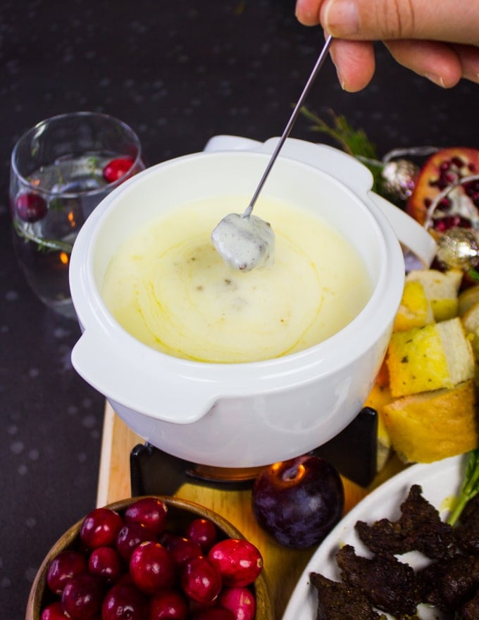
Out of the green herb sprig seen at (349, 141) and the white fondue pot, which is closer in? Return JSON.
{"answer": "white fondue pot"}
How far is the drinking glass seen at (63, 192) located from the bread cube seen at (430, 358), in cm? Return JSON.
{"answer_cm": 27.9}
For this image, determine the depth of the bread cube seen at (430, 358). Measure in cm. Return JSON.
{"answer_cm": 62.9}
